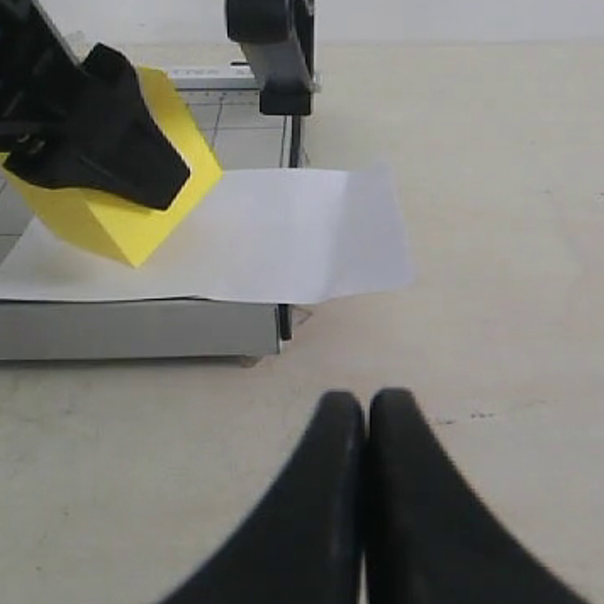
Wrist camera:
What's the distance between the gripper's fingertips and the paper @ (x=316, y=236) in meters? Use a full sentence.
Measured at the fingertips, my distance to the paper @ (x=316, y=236) is 0.280 m.
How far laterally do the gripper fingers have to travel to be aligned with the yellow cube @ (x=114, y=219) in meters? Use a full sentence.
The lateral offset of the yellow cube @ (x=114, y=219) from the gripper fingertips is 0.102 m to the left.
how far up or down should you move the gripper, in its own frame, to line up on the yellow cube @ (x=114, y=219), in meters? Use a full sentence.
The up/down offset of the yellow cube @ (x=114, y=219) from the tool axis, in the tool frame, is 0.044 m down.
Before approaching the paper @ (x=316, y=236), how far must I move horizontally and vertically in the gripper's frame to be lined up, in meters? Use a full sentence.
Aligning the claw with the paper @ (x=316, y=236) in gripper coordinates takes 0.021 m to the left and 0.069 m down.
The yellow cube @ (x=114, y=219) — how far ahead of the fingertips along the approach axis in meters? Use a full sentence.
The axial distance from the jaws to the yellow cube @ (x=114, y=219) is 0.225 m.
